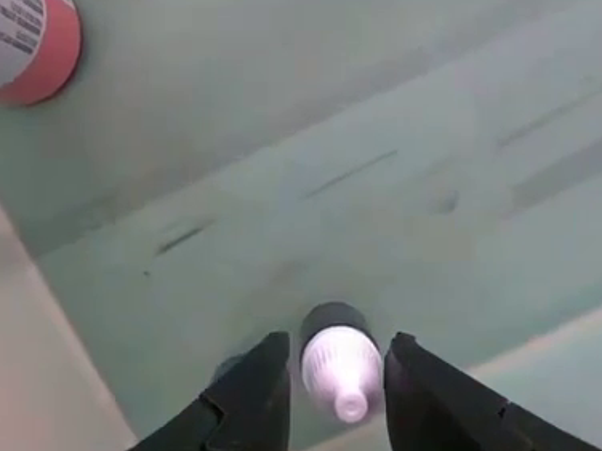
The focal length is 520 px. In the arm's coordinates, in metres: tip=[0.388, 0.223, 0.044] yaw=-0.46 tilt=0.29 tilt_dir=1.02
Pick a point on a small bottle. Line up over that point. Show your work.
Small bottle: at (343, 360)
Spot straight below the gripper: (346, 361)
Error right in the picture ~ -0.002 m
Error up in the picture ~ 0.001 m
Picture right, in the arm's axes = (cos(yaw), sin(yaw)) = (cos(-0.46), sin(-0.46)) = (0.896, -0.444)
Picture up, in the arm's axes = (-sin(yaw), cos(yaw)) = (0.444, 0.896)
Move = error right * picture right + error up * picture up = -0.002 * (0.896, -0.444) + 0.001 * (0.444, 0.896) = (-0.001, 0.002) m
Target = tip + move = (0.388, 0.223) + (-0.001, 0.002) = (0.387, 0.225) m
Length of the move = sqrt((-0.001)**2 + 0.002**2) = 0.002 m
Lined up already (within 0.02 m)? 0.002 < 0.02, so yes
